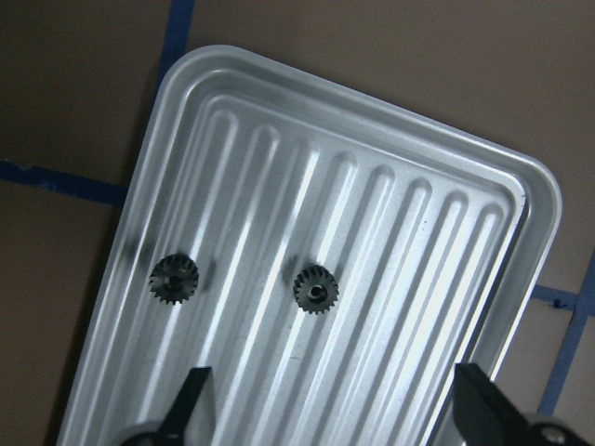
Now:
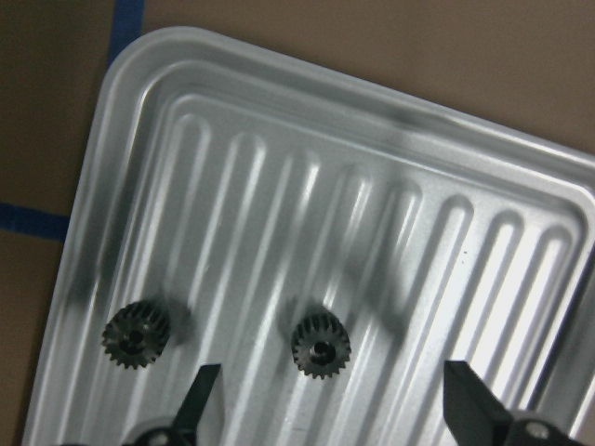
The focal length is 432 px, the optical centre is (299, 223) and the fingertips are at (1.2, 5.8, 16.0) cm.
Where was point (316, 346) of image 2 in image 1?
[312, 290]
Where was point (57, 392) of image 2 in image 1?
[107, 325]
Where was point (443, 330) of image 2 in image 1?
[407, 280]
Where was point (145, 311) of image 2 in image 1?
[183, 260]
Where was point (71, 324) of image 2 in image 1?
[121, 271]
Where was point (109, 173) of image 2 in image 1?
[159, 153]
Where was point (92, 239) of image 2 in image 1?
[143, 204]
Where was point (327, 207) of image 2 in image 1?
[324, 185]
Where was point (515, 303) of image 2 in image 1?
[461, 261]
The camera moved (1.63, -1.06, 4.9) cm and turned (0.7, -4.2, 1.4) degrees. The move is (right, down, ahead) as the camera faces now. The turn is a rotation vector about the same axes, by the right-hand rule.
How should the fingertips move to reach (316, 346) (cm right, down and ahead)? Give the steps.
Match in image 1: (312, 290)
Lens distortion: small
Without the rotation = (312, 290) rotated by (-0.7, 4.2, -1.4) degrees = (346, 295)
Disparity in y = 295 - 346 = -51 px
Pixels from centre = 295 - 223 = 72 px
Depth = (focal length * move down - pixels from centre * move ahead) / disparity = (432 * (-1.06) - 72 * 4.9) / (-51) = (-457.92 - 352.8) / (-51) = -810.72 / (-51) = 15.9 cm
Right of the camera = (x - centre x) * depth / focal length = (316 - 299) * 15.9 / 432 = 0.6 cm
Down from the camera = (y - centre y) * depth / focal length = (346 - 223) * 15.9 / 432 = 4.5 cm
Offset = (right, down, depth) - fingertips = (0.6, 4.5, 15.9) - (1.2, 5.8, 16.0) = (-0.6, -1.3, -0.1) cm
Would the fingertips close on that exact spot? maybe
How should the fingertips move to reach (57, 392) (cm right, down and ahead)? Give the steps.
Match in image 1: (107, 325)
Lens distortion: small
Without the rotation = (107, 325) rotated by (-0.7, 4.2, -1.4) degrees = (146, 332)
Disparity in x = 146 - 57 = 89 px
Pixels from centre = 146 - 299 = -153 px
Depth = (focal length * move right - pixels from centre * move ahead) / disparity = (432 * 1.63 - (-153) * 4.9) / 89 = (704.16 - (-749.7)) / 89 = 1453.86 / 89 = 16.3 cm
Right of the camera = (x - centre x) * depth / focal length = (57 - 299) * 16.3 / 432 = -9.1 cm
Down from the camera = (y - centre y) * depth / focal length = (392 - 223) * 16.3 / 432 = 6.4 cm
Offset = (right, down, depth) - fingertips = (-9.1, 6.4, 16.3) - (1.2, 5.8, 16.0) = (-10.3, 0.6, 0.3) cm
Would the fingertips close on that exact spot? no
